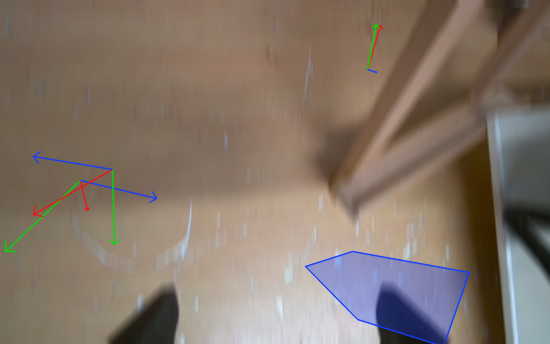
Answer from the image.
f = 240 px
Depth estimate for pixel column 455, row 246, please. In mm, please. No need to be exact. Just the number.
256

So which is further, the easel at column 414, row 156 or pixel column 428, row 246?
pixel column 428, row 246

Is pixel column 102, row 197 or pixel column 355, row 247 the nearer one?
pixel column 102, row 197

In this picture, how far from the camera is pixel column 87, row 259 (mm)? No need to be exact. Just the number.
198

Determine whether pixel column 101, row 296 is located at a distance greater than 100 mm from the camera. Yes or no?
Yes.

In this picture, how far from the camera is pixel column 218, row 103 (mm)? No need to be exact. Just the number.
229

